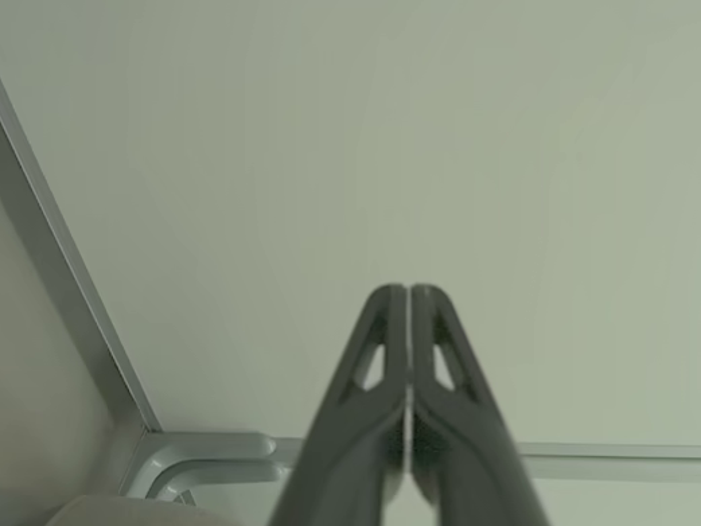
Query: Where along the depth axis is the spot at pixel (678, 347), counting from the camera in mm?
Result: Somewhere near 705 millimeters.
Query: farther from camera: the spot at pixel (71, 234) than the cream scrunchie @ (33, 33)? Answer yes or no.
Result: There isn't a cream scrunchie in this view.
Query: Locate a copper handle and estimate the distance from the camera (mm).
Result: I don't see the copper handle anywhere in the frame.
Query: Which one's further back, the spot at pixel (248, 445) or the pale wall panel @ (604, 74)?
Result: The spot at pixel (248, 445) is farther.
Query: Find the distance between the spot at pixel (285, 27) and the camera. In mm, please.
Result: 550 millimeters from the camera.
